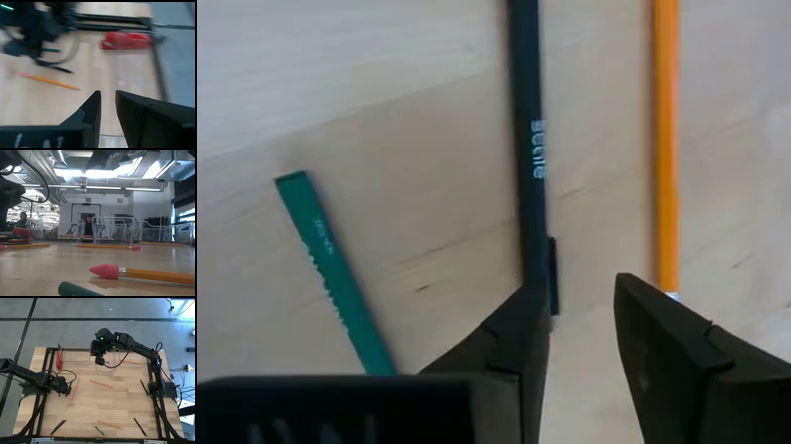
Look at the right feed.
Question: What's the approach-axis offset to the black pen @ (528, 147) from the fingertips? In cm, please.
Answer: The black pen @ (528, 147) is 3.4cm ahead.

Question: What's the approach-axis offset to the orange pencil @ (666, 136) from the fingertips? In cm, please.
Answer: The orange pencil @ (666, 136) is 5.4cm ahead.

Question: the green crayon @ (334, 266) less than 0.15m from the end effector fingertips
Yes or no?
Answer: Yes

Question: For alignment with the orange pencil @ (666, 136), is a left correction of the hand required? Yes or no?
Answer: No

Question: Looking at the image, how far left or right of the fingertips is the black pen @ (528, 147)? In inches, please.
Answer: Something like 0.6in left.

